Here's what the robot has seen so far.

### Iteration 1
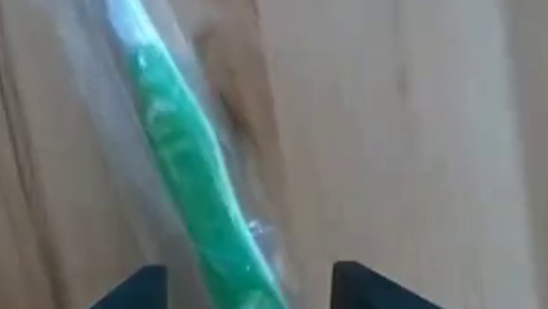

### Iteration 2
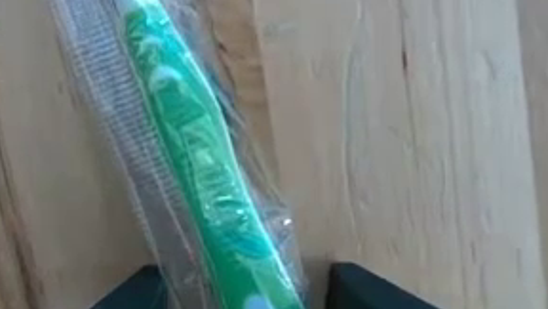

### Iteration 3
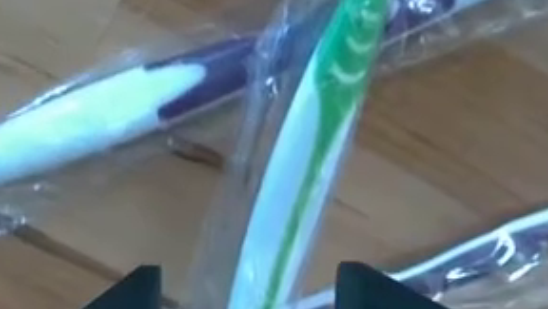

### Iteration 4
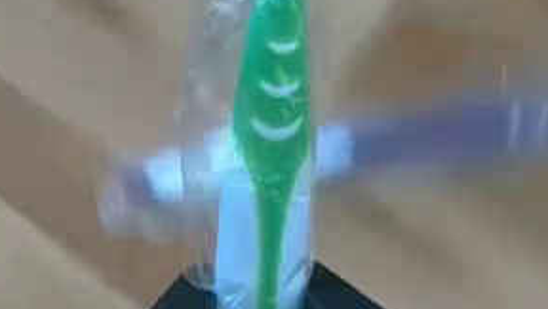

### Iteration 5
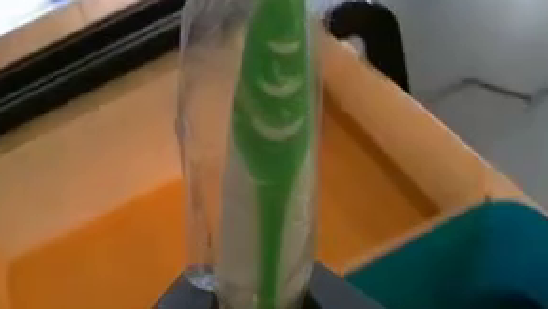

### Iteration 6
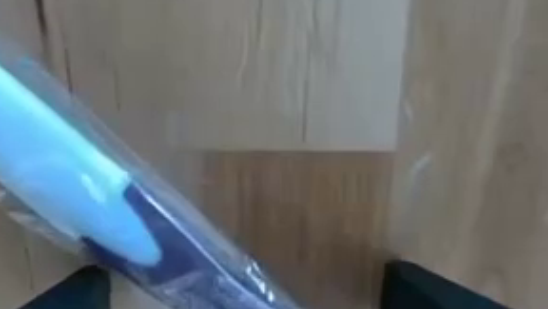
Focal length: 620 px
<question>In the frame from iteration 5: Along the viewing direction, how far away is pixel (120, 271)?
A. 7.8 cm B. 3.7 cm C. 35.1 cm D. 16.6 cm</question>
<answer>C</answer>
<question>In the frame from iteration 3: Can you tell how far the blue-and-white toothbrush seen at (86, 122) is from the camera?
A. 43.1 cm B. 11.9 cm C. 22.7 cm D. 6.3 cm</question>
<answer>B</answer>
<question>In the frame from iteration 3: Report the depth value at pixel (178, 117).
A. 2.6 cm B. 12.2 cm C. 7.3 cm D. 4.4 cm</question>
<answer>B</answer>
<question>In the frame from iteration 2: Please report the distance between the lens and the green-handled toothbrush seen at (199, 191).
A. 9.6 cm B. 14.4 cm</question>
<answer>A</answer>
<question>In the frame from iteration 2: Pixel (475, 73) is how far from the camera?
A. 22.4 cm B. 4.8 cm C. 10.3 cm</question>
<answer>C</answer>
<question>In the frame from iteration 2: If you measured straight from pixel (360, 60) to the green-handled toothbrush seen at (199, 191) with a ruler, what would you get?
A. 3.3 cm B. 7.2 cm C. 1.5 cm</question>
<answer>A</answer>
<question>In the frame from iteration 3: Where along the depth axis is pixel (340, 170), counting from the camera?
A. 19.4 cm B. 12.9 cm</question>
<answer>B</answer>
